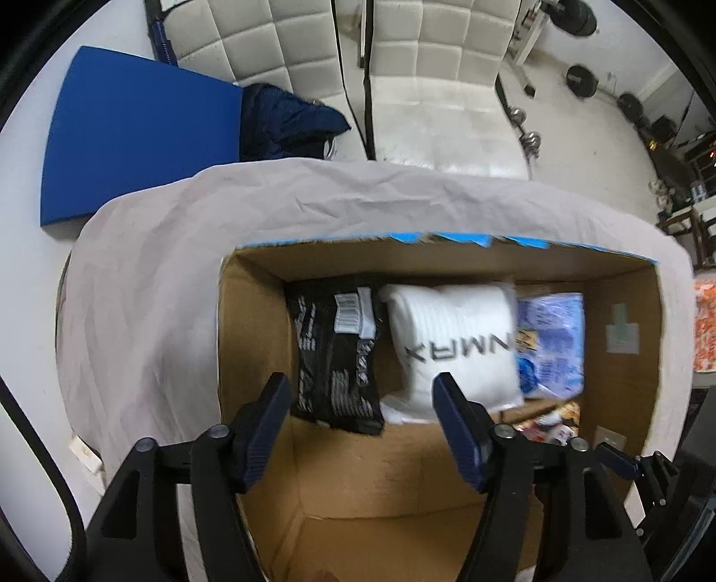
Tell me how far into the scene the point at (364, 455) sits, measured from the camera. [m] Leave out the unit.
0.222
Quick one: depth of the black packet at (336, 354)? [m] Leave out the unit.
0.199
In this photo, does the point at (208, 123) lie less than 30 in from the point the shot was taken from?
yes
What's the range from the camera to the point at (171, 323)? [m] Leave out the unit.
0.218
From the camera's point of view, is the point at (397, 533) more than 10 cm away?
yes
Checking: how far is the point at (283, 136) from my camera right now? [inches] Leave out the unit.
19.8
